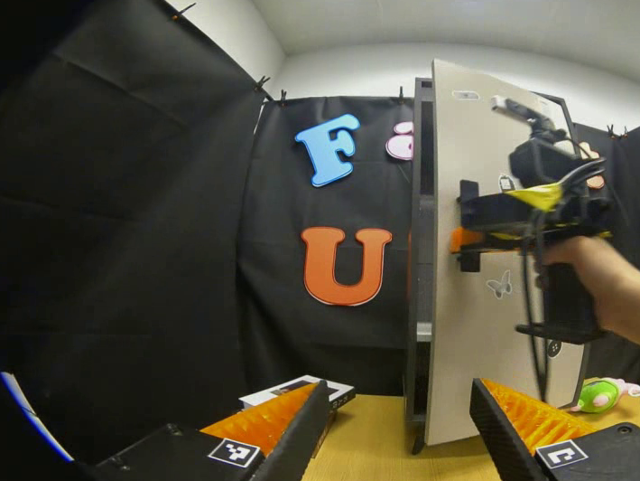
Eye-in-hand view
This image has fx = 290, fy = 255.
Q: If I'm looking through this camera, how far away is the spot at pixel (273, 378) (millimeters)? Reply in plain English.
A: Depth: 918 millimetres.
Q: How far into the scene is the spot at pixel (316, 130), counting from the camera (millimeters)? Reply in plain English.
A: It's 1177 millimetres away.
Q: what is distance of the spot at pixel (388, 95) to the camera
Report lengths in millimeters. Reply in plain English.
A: 1228 millimetres from the camera.
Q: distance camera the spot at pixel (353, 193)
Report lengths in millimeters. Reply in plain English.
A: 1037 millimetres, roughly.
